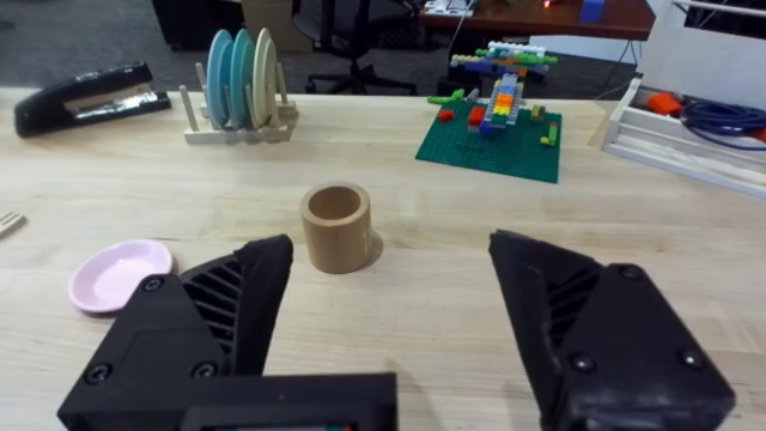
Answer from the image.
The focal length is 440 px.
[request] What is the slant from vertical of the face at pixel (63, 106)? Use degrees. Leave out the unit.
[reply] 3
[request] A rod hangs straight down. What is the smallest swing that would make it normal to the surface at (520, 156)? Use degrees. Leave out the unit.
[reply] 1
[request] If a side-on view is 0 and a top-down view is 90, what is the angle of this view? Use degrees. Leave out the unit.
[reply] 41
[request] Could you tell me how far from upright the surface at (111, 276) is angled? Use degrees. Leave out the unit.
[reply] 88
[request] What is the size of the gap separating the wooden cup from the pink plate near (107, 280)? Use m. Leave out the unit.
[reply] 0.119
